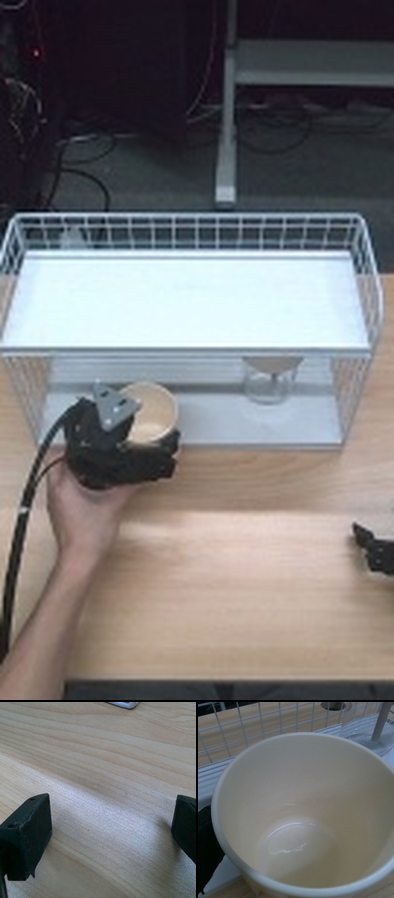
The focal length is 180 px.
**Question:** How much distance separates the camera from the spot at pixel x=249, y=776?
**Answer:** It's about 94 mm away.

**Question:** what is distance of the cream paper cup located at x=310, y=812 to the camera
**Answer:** Looks like 142 mm.

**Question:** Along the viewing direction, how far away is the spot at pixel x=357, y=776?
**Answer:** I'd estimate 101 mm.

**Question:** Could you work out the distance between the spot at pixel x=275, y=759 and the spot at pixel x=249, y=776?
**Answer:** ~18 mm

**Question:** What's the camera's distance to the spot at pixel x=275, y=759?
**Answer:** The camera is 100 mm from the spot at pixel x=275, y=759.

